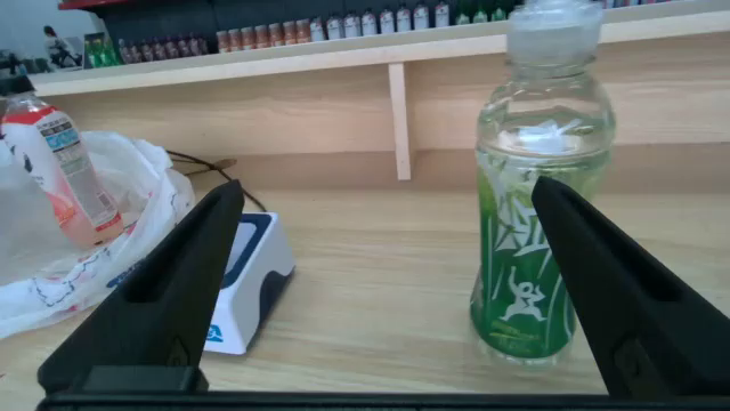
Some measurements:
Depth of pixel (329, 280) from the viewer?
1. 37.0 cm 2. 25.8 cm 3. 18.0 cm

1

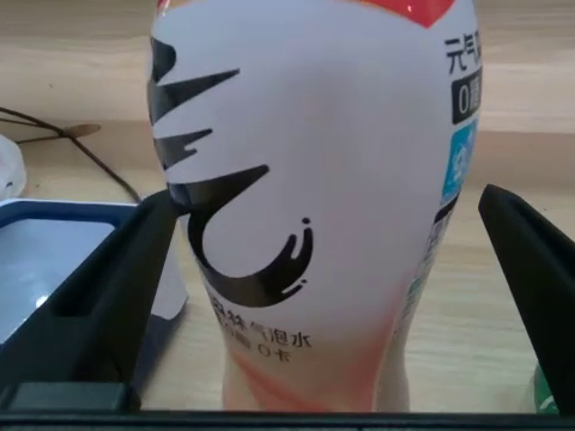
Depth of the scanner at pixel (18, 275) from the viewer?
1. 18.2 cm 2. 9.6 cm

1

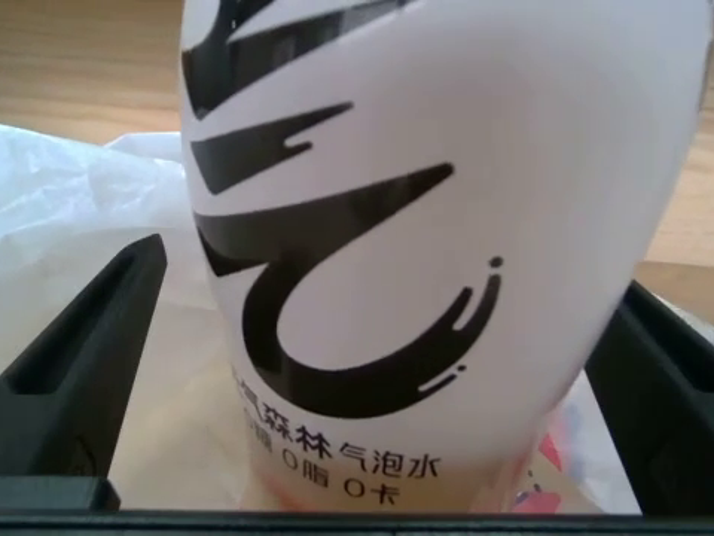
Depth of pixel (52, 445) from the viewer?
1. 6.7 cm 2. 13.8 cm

1

